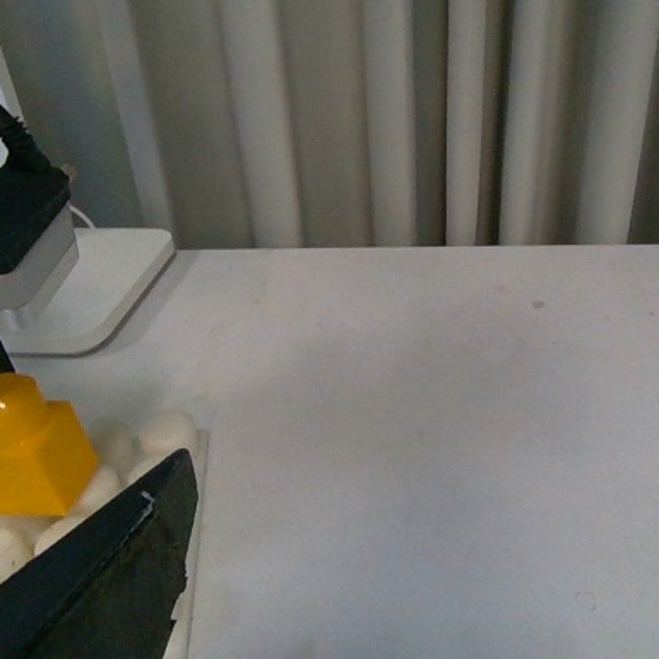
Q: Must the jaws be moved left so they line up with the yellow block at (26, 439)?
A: Yes
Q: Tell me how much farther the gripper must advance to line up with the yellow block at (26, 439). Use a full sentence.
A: Moving straight along its axis, the tool tip reaches the level of the yellow block at (26, 439) after 11.9 centimetres.
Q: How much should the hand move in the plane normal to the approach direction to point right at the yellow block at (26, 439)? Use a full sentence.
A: In the end effector's frame, pointing the fingers straight at the yellow block at (26, 439) calls for a shift of 15.0 centimetres to the left and 9.7 centimetres down.
